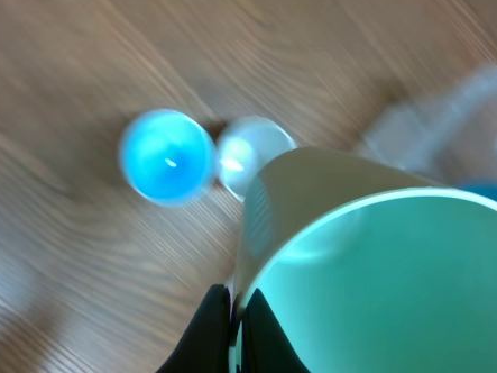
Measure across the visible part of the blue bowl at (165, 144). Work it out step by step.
Physical span ≈ 7.7 cm
Edge pixels: (135, 189), (199, 126)
Span in pixels = sqrt((199 - 135)^2 + (189 - 126)^2) = 90 px
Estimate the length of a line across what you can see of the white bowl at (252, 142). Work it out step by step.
Physical span ≈ 8.6 cm
Edge pixels: (220, 178), (275, 123)
Span in pixels = sqrt((275 - 220)^2 + (178 - 123)^2) = 78 px
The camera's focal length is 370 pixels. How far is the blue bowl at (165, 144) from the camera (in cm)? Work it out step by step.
Depth = focal length * physical span / span in pixels = 370 * 7.7 / 90 = 31.7 cm
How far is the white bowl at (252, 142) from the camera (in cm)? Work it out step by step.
Depth = focal length * physical span / span in pixels = 370 * 8.6 / 78 = 40.8 cm
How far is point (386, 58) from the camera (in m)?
0.465
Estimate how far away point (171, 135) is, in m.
0.319
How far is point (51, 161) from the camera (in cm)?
35.7
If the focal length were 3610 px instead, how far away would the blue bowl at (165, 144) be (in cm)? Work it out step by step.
Depth = focal length * physical span / span in pixels = 3610 * 7.7 / 90 = 308.9 cm
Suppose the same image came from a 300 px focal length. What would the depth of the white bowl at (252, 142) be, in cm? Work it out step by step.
Depth = focal length * physical span / span in pixels = 300 * 8.6 / 78 = 33.1 cm
